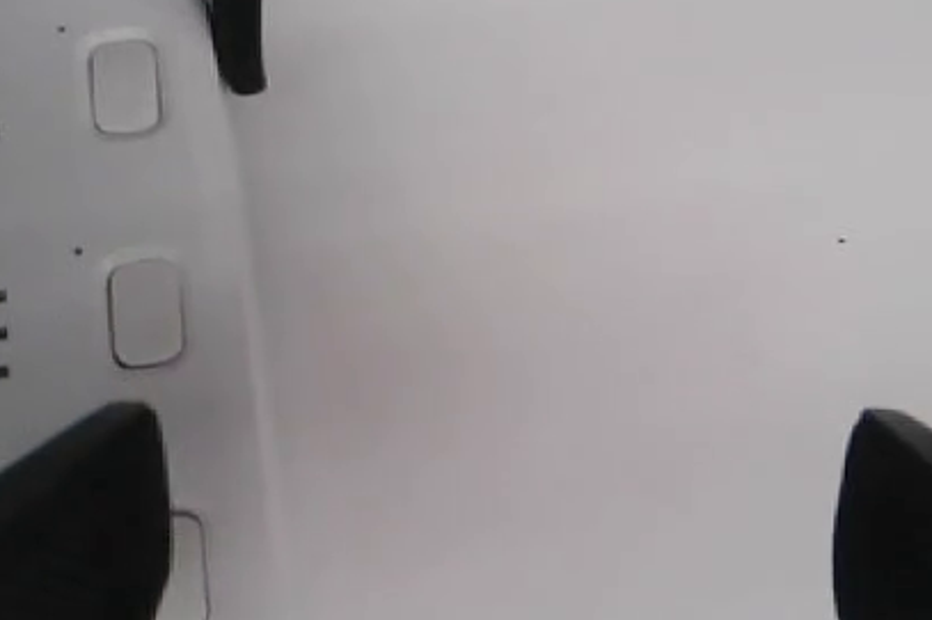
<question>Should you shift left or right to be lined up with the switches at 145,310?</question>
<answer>left</answer>
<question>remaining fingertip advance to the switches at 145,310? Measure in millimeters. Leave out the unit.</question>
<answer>70</answer>
